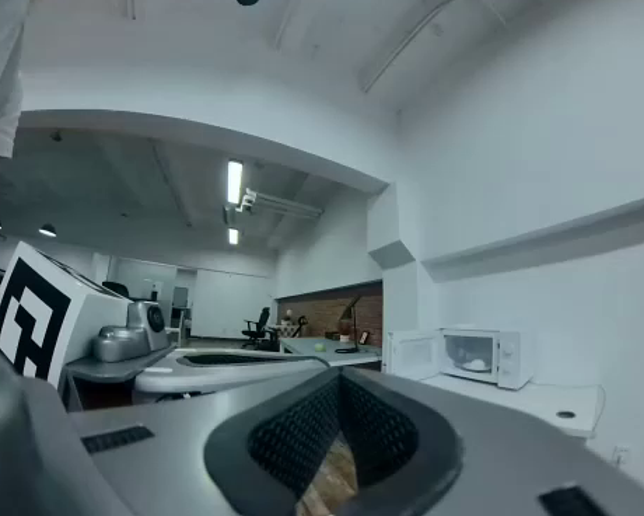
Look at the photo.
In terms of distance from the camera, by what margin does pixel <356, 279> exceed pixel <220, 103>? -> 1.20 meters
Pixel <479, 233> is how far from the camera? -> 1.03 meters
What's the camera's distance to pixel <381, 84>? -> 1.69 meters
